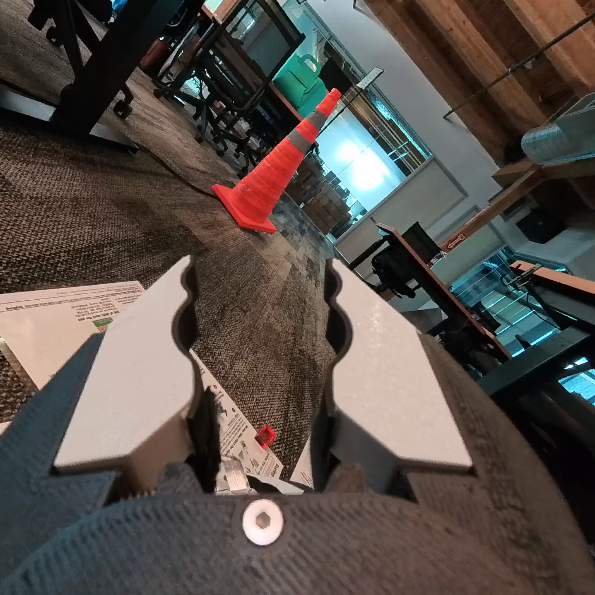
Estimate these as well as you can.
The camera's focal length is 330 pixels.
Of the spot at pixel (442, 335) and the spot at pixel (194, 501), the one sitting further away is the spot at pixel (442, 335).
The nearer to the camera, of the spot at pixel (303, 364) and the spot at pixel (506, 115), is the spot at pixel (303, 364).
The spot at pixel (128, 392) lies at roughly 72 millimetres from the camera.
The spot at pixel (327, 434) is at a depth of 81 millimetres.
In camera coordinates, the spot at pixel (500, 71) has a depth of 4757 millimetres.
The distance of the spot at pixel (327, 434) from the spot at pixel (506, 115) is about 6493 millimetres.
